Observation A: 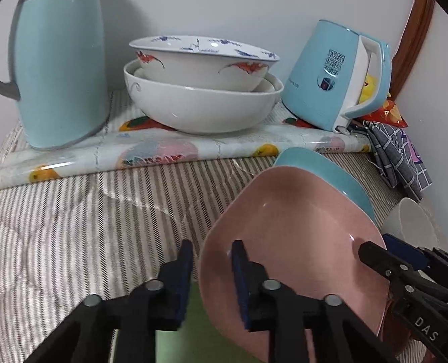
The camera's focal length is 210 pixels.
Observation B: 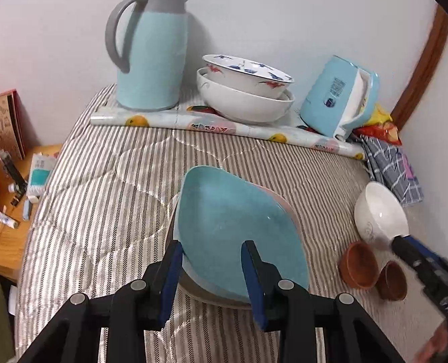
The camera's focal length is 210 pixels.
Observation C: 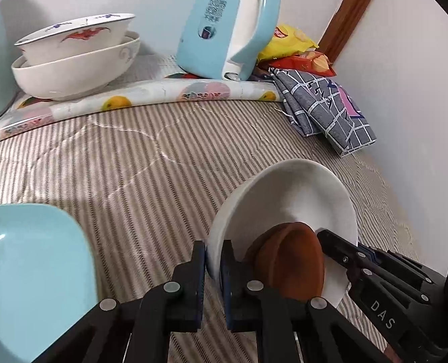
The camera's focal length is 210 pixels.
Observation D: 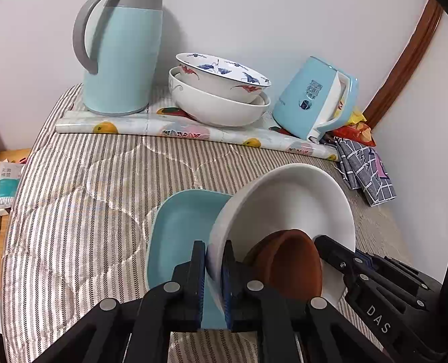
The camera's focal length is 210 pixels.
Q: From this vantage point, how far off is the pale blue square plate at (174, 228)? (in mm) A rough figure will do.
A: Along the camera's viewing axis, the pale blue square plate at (174, 228) is 210mm out.
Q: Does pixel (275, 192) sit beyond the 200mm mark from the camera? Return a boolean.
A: False
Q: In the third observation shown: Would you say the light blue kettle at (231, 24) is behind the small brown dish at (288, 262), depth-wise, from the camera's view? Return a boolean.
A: True
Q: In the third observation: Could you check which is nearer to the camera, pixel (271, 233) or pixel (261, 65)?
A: Checking pixel (271, 233) against pixel (261, 65), the one with less depth is pixel (271, 233).
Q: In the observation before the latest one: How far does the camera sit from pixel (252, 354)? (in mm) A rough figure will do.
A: As far as I can tell, pixel (252, 354) is 127mm from the camera.
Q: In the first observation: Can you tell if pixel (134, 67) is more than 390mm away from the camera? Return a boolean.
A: False
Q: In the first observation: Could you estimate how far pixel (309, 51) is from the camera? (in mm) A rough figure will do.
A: The range from the camera to pixel (309, 51) is 280mm.
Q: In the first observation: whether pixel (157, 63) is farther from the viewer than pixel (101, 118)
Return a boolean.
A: False
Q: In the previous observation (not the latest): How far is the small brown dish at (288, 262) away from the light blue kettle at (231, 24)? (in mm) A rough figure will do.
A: Going straight from the small brown dish at (288, 262) to the light blue kettle at (231, 24) covers 314mm.
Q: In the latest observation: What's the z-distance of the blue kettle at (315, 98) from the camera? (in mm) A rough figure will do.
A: From where the picture was taken, the blue kettle at (315, 98) is about 400mm away.
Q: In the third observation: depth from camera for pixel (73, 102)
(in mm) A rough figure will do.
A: Pixel (73, 102) lies at roughly 185mm from the camera.
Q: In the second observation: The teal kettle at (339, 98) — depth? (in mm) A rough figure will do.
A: The teal kettle at (339, 98) is at a depth of 383mm.
